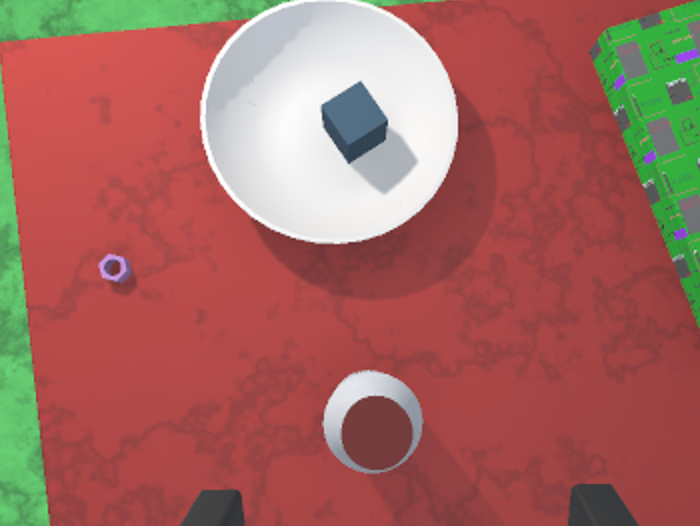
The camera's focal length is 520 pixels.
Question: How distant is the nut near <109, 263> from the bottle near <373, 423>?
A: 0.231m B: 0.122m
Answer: A

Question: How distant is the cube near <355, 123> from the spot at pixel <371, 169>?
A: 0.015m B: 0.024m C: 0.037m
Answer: C

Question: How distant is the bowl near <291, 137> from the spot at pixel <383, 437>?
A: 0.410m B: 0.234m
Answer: B

